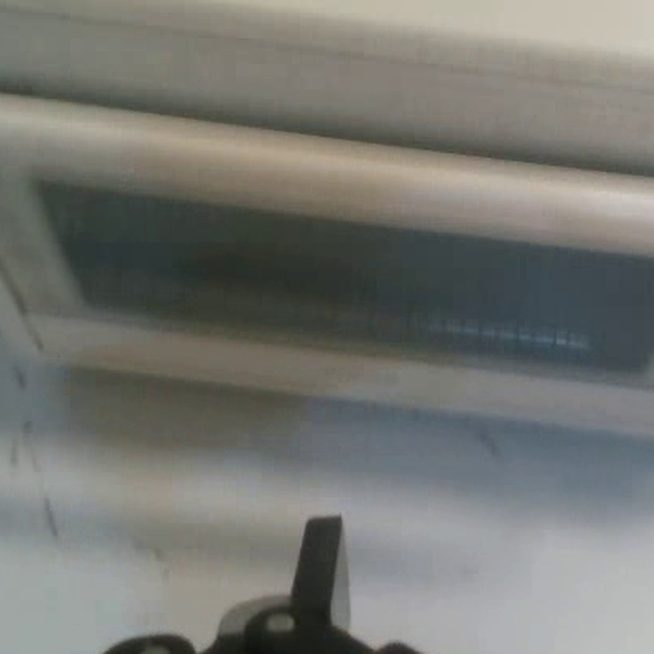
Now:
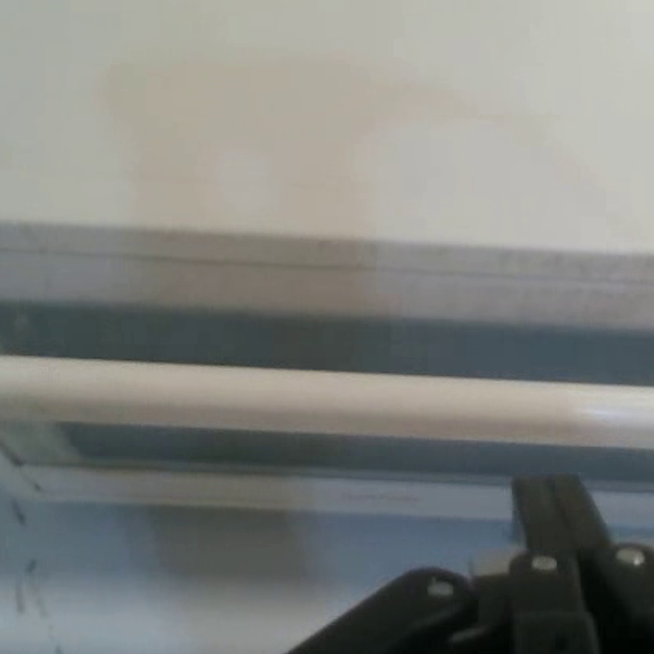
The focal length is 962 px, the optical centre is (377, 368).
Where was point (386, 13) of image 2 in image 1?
out of view
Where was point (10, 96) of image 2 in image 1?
out of view
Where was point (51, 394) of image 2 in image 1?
[62, 138]
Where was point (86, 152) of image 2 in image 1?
out of view
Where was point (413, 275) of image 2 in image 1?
[398, 67]
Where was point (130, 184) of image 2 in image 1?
out of view
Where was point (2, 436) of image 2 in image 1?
[12, 272]
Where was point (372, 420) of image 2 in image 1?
[349, 188]
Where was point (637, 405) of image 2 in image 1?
[591, 192]
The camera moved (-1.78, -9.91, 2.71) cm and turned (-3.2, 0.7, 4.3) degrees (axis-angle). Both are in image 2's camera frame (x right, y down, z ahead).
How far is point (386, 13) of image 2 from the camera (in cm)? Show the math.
In image 1: out of view, so can't triangulate
Depth: about 34.7 cm
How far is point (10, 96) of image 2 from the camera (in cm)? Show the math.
In image 1: out of view, so can't triangulate
Depth: about 32.7 cm
